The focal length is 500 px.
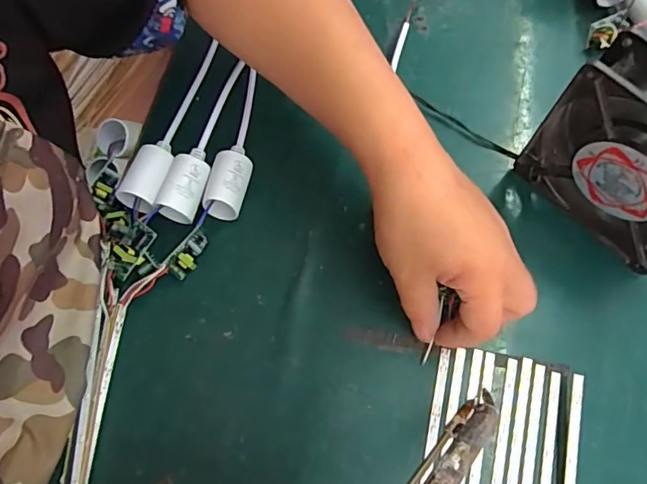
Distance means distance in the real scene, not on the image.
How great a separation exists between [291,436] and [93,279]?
6.48 inches

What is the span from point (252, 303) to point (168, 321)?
5.8 cm

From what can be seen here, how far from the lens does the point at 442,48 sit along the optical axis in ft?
1.40

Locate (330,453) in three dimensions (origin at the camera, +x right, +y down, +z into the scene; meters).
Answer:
(0.004, 0.133, 0.311)

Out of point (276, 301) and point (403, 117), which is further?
point (276, 301)

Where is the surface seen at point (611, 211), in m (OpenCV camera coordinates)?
(0.190, -0.020, 0.327)

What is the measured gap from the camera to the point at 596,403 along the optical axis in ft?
1.05

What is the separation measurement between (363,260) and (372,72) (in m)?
0.13

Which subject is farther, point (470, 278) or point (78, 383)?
point (78, 383)

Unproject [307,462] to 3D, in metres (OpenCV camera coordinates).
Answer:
(-0.010, 0.137, 0.310)

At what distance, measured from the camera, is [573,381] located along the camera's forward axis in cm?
31.3

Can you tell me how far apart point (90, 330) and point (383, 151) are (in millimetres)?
214

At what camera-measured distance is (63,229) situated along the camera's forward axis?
298 mm

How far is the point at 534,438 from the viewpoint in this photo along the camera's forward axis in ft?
1.03

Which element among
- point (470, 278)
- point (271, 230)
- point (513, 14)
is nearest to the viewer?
point (470, 278)

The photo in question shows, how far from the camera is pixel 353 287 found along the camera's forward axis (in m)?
0.35

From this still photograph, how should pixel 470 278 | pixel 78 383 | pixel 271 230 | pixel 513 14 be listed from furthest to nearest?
pixel 513 14 > pixel 271 230 > pixel 78 383 > pixel 470 278

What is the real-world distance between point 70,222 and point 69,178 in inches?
1.06

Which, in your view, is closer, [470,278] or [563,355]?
[470,278]

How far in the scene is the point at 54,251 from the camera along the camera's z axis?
0.964ft

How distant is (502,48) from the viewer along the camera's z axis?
423 mm

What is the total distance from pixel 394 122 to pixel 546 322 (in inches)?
6.99

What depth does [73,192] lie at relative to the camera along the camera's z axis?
0.31 meters
